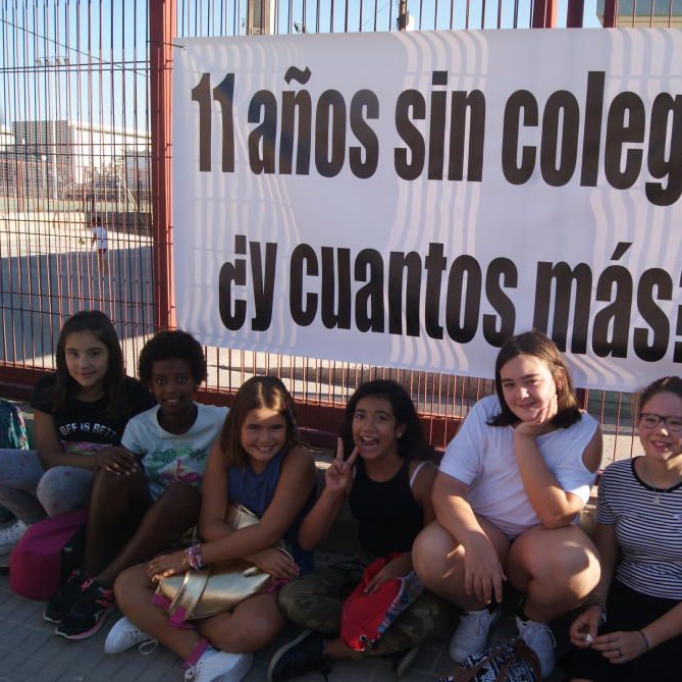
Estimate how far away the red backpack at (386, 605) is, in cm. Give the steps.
Opposite edges: (412, 570), (344, 643)
Physical span ≈ 34.4 cm
Span in pixels = sqrt((412 - 344)^2 + (643 - 570)^2) = 100 px
Focal length ≈ 750 px
Depth = focal length * physical span / span in pixels = 750 * 34.4 / 100 = 258.0 cm
